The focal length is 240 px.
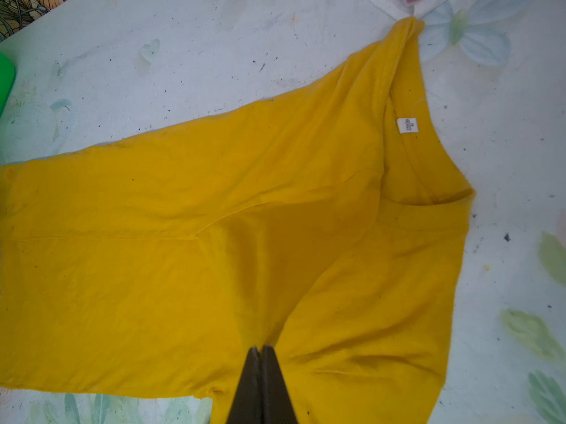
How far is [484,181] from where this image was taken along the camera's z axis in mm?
217

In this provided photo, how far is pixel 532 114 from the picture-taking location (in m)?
0.217

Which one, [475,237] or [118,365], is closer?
[475,237]

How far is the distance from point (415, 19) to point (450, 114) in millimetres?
88

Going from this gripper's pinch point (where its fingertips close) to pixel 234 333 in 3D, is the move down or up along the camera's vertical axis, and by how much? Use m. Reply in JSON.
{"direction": "down", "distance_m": 0.063}

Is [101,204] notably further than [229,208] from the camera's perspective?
Yes

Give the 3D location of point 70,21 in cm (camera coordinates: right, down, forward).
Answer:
(-36.6, -30.7, 39.1)

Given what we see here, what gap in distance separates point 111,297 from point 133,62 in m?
0.313

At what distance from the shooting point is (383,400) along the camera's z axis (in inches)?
7.78

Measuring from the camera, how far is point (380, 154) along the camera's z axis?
223mm

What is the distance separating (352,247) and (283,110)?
5.94 inches

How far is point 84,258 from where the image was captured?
301 mm

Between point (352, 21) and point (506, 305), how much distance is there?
28.3 cm

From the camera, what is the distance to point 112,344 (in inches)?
10.57

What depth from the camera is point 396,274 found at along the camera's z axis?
21.3 cm

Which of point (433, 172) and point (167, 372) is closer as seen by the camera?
point (433, 172)

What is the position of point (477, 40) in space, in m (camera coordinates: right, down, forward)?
(0.169, -0.141, 0.236)

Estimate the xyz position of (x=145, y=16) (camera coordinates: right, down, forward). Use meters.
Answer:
(-0.205, -0.269, 0.346)

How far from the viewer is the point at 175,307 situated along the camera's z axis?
0.255 metres

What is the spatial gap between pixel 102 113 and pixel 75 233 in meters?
0.170

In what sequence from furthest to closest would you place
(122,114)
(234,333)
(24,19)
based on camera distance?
(24,19)
(122,114)
(234,333)

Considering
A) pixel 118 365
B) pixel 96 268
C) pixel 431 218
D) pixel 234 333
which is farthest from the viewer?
pixel 96 268

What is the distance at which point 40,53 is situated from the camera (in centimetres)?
40.1

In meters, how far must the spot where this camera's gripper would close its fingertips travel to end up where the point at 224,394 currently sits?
0.186

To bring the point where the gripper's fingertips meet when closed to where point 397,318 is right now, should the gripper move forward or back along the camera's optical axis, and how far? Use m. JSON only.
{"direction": "forward", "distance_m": 0.117}

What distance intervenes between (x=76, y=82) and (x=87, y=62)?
0.035m

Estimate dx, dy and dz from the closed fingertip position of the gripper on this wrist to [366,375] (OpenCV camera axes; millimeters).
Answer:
(80, 74, 111)
